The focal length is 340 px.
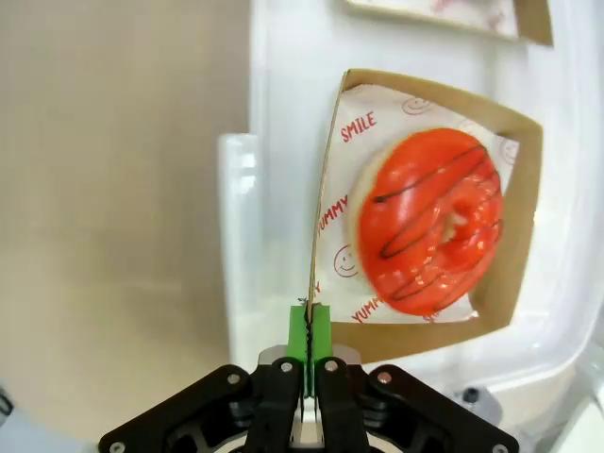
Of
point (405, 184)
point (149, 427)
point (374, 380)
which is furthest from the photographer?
point (405, 184)

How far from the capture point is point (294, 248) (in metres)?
0.20

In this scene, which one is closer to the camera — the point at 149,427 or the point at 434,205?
the point at 149,427

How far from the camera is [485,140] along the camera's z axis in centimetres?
18.4

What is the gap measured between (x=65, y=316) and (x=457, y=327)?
280 mm

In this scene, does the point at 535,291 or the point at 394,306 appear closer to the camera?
the point at 394,306

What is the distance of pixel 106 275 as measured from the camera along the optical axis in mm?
201

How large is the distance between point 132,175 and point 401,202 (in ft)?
0.50

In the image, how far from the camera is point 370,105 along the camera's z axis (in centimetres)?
17.4

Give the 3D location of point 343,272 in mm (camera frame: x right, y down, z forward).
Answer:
(23, 22, 195)

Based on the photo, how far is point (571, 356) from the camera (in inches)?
9.02

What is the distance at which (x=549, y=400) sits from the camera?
0.909 ft

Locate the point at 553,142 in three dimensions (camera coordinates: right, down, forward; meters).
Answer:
(0.182, -0.066, 0.194)

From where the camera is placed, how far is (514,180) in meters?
0.19

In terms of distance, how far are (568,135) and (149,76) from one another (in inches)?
11.46

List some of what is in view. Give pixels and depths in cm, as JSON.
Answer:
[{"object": "red-iced donut", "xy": [429, 222], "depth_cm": 15.8}, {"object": "cardboard tray", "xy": [526, 217], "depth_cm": 18.8}]

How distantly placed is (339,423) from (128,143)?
0.603 feet

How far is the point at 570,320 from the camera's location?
237mm
